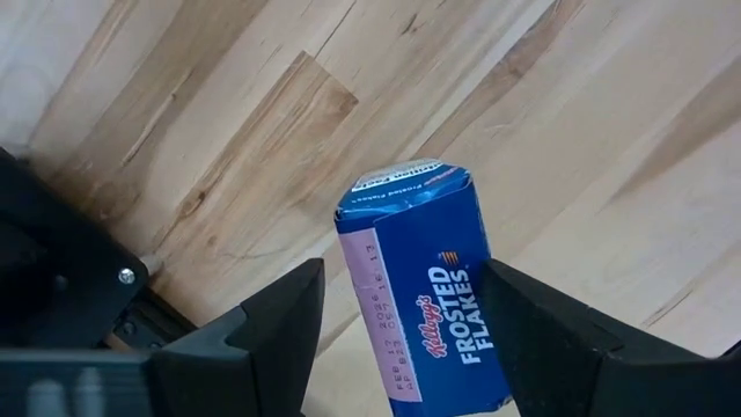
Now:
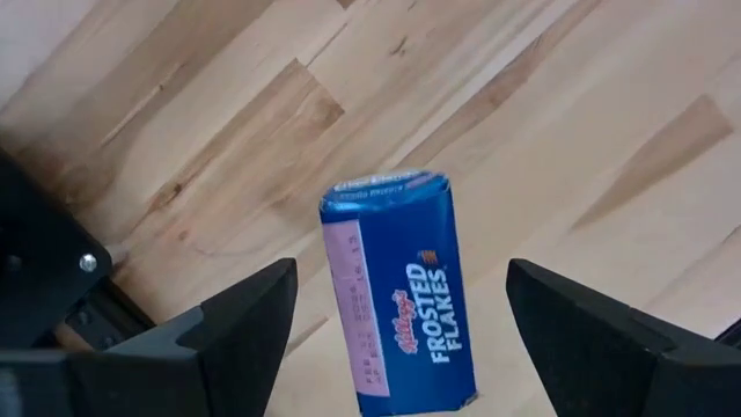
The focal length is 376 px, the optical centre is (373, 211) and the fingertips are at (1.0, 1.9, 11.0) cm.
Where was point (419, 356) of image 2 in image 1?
[449, 359]
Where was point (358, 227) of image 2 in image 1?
[375, 234]
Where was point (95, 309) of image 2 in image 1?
[138, 319]
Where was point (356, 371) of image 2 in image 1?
[386, 378]
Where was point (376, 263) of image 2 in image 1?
[397, 268]
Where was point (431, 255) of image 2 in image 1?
[452, 255]
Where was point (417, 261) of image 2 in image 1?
[439, 263]
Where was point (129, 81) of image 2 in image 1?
[143, 94]
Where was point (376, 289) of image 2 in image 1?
[399, 295]
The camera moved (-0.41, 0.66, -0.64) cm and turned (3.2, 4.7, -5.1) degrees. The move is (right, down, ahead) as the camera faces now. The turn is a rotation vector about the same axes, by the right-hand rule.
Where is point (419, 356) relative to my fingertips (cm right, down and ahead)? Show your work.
Match in image 1: (449, 359)
Lens distortion: small
Corrected for the turn = (449, 359) rotated by (-3.2, -4.7, 5.1) degrees = (404, 387)
Disparity in y = 387 - 356 = 31 px
Pixels from centre = 387 - 211 = 176 px
Depth = (focal length * move down - pixels from centre * move ahead) / disparity = (376 * 0.66 - 176 * (-0.64)) / 31 = (248.16 - (-112.64)) / 31 = 360.8 / 31 = 11.6 cm
Right of the camera = (x - centre x) * depth / focal length = (419 - 373) * 11.6 / 376 = 1.4 cm
Down from the camera = (y - centre y) * depth / focal length = (356 - 211) * 11.6 / 376 = 4.5 cm
Offset = (right, down, depth) - fingertips = (1.4, 4.5, 11.6) - (1.0, 1.9, 11.0) = (0.4, 2.6, 0.6) cm
If I closed now, would that point be between the fingertips? no
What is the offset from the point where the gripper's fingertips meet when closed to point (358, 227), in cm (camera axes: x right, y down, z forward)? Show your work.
Match in image 1: (375, 234)
Lens distortion: small
Corrected for the turn = (375, 234) rotated by (-3.2, -4.7, 5.1) degrees = (341, 254)
Disparity in y = 254 - 227 = 27 px
Pixels from centre = 254 - 211 = 43 px
Depth = (focal length * move down - pixels from centre * move ahead) / disparity = (376 * 0.66 - 43 * (-0.64)) / 27 = (248.16 - (-27.52)) / 27 = 275.68 / 27 = 10.2 cm
Right of the camera = (x - centre x) * depth / focal length = (358 - 373) * 10.2 / 376 = -0.4 cm
Down from the camera = (y - centre y) * depth / focal length = (227 - 211) * 10.2 / 376 = 0.4 cm
Offset = (right, down, depth) - fingertips = (-0.4, 0.4, 10.2) - (1.0, 1.9, 11.0) = (-1.4, -1.5, -0.8) cm
If I closed now, would that point be between the fingertips? maybe
